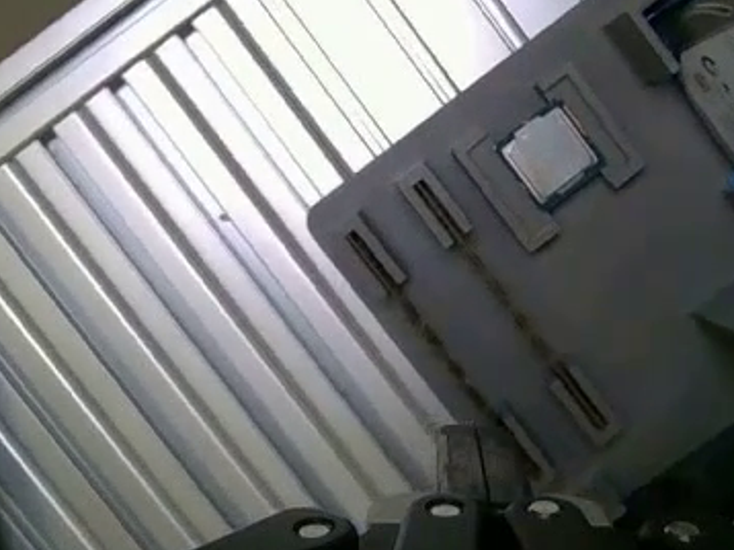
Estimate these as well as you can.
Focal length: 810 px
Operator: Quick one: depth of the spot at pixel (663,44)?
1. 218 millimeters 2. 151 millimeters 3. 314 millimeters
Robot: 3. 314 millimeters
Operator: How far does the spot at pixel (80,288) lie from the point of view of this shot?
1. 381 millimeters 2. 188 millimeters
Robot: 1. 381 millimeters
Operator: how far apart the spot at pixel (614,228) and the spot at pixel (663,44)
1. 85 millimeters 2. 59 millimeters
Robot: 1. 85 millimeters
